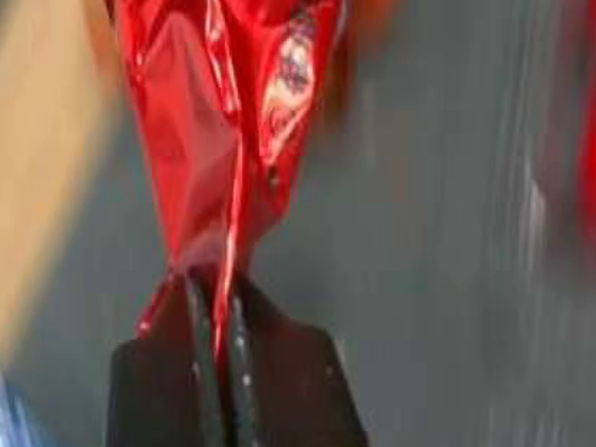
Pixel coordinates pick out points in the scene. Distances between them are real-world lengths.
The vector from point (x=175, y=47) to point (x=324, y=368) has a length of 5 centimetres.
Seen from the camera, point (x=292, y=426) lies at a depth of 10 centimetres.
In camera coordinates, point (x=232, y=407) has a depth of 11 centimetres.
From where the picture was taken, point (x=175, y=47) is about 13 centimetres away.
